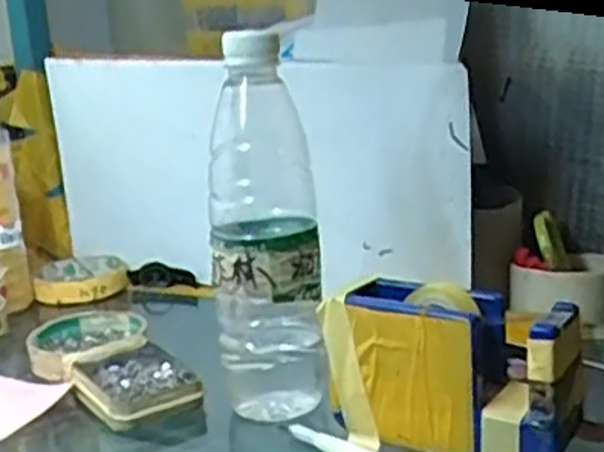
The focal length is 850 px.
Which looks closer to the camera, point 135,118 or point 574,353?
point 574,353

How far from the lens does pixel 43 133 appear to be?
2.797 feet

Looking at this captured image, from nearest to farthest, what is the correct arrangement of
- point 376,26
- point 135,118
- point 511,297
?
point 511,297
point 135,118
point 376,26

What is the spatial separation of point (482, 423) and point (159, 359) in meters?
0.25

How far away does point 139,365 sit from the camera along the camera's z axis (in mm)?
602

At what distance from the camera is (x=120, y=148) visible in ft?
2.67

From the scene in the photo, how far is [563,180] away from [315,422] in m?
0.36

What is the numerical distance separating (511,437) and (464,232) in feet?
0.80

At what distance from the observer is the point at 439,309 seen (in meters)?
0.45

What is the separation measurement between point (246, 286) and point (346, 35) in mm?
529

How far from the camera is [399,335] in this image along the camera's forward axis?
1.490 ft

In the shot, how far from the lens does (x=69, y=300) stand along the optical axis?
78.7 cm

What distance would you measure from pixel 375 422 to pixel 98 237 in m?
0.46

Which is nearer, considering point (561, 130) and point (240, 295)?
point (240, 295)

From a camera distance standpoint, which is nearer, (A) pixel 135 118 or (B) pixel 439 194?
(B) pixel 439 194

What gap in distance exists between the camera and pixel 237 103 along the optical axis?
49.6 centimetres

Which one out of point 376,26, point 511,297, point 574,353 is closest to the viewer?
point 574,353

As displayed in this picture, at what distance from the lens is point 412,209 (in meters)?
0.67

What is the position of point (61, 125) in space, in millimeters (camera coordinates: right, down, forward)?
(-234, -98, 839)

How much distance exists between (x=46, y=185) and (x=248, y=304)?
436mm

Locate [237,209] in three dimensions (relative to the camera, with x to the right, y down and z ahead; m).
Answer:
(-0.037, -0.009, 0.493)

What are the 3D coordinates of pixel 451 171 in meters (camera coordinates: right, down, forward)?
(0.113, -0.041, 0.639)

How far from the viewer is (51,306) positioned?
0.79m
